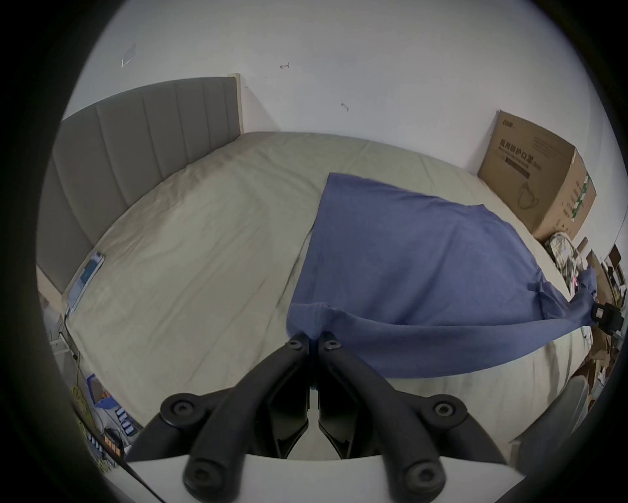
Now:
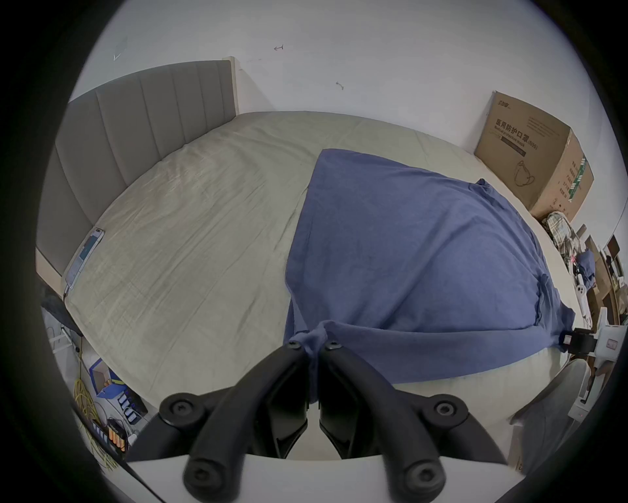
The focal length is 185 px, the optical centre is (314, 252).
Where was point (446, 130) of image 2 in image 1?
[450, 151]
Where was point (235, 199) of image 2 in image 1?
[237, 239]
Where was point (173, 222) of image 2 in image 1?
[173, 259]
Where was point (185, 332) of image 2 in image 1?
[191, 381]
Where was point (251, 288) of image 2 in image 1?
[253, 342]
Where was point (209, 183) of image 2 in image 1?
[210, 217]
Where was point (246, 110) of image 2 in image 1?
[251, 129]
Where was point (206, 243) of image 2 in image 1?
[208, 289]
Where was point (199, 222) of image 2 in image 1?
[200, 262]
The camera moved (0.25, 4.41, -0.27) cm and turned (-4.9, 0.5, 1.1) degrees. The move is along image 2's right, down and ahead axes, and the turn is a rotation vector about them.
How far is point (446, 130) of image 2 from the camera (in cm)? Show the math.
In image 1: (450, 151)
Lens distortion: too large to triangulate
Depth ≈ 76.3 cm
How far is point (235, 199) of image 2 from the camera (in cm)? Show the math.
In image 1: (237, 239)
Lens distortion: too large to triangulate
Depth ≈ 27.8 cm
